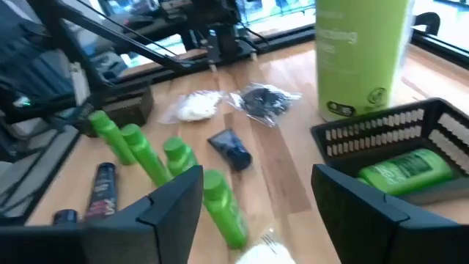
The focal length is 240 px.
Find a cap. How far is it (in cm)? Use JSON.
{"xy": [215, 185], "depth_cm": 19.6}
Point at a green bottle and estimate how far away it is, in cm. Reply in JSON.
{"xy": [220, 202], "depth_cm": 20.4}
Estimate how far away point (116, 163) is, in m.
0.41
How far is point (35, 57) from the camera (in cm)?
72.6
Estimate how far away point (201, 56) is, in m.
0.65
